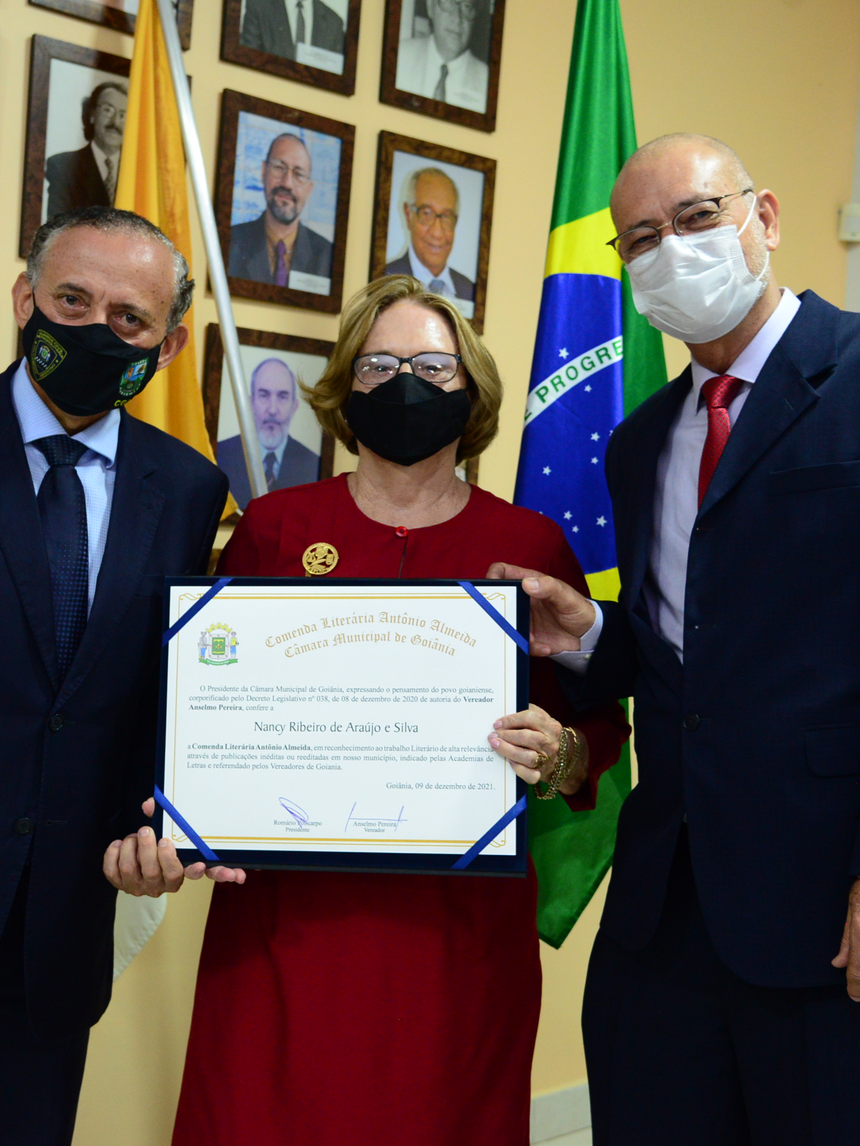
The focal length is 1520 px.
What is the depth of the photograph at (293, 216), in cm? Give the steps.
Edges: (287, 106), (273, 302)
True size ≈ 35.6 cm
Apparent size = √((287 − 273)² + (302 − 106)²) = 196 px
Depth = focal length × true size ÷ apparent size = 1520 × 35.6 ÷ 196 = 276.1 cm
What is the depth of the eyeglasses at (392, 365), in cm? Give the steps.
Edges: (353, 368), (458, 368)
True size ≈ 13.0 cm
Apparent size = 458 − 353 = 105 px
Depth = focal length × true size ÷ apparent size = 1520 × 13.0 ÷ 105 = 188.2 cm
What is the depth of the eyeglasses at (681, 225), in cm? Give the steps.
Edges: (612, 248), (753, 189)
True size ≈ 16.1 cm
Apparent size = √((753 − 612)² + (248 − 189)²) = 153 px
Depth = focal length × true size ÷ apparent size = 1520 × 16.1 ÷ 153 = 159.9 cm
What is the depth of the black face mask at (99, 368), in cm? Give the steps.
Edges: (24, 352), (160, 352)
True size ≈ 14.4 cm
Apparent size = 160 − 24 = 136 px
Depth = focal length × true size ÷ apparent size = 1520 × 14.4 ÷ 136 = 160.9 cm
